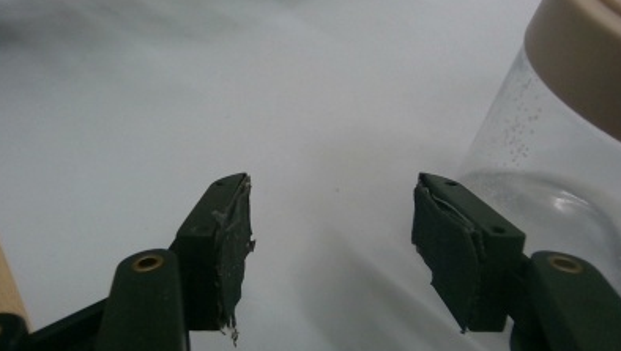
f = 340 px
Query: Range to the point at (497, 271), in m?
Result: ~0.068m
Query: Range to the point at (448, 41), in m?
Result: ~0.239m
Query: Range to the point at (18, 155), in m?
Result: ~0.170m
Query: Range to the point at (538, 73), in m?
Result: ~0.079m
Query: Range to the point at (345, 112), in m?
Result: ~0.190m
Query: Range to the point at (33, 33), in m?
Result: ~0.248m
